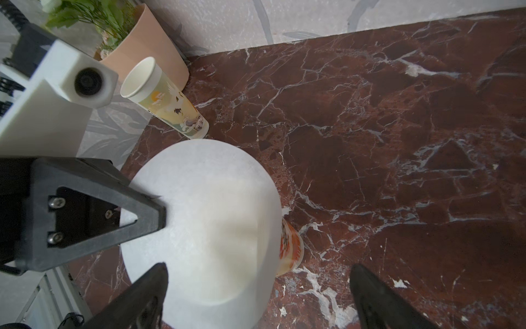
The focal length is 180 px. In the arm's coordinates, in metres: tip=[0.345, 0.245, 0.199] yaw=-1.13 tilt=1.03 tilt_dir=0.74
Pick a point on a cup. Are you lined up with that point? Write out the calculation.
Cup: at (148, 88)
Spot straight below the gripper: (279, 271)
Gap right in the image ~ -0.226 m
Gap up in the image ~ 0.267 m
Image right, in the arm's axes = (cos(yaw), sin(yaw)) = (cos(-1.13), sin(-1.13)) = (0.427, -0.904)
Image up, in the arm's axes = (-sin(yaw), cos(yaw)) = (0.904, 0.427)
Move = gap right * image right + gap up * image up = -0.226 * (0.427, -0.904) + 0.267 * (0.904, 0.427) = (0.145, 0.318) m
Target = tip + move = (0.345, 0.245) + (0.145, 0.318) = (0.490, 0.563) m
Distance to move = sqrt(0.145**2 + 0.318**2) = 0.349 m
Lined up (within 0.02 m)? 0.349 >= 0.02, so no
